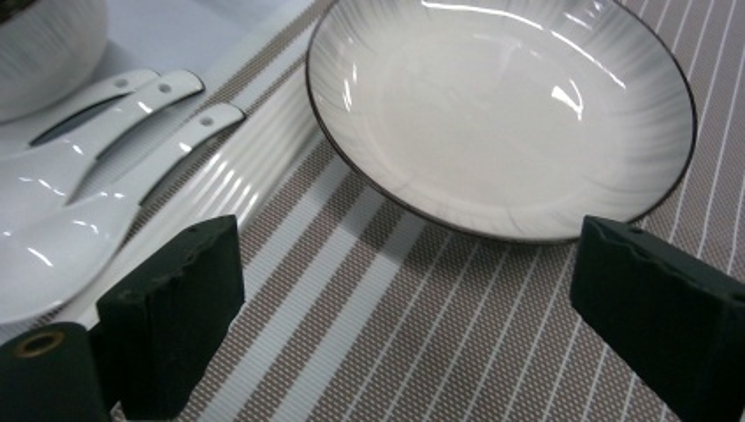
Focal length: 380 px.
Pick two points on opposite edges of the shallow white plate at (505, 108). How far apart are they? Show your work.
Real size ≈ 16.8 cm
Opposite edges: (318, 120), (694, 120)
Size in the image = 694 - 318 = 376 px
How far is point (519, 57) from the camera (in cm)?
22.6
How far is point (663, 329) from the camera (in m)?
0.069
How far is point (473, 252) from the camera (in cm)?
17.2
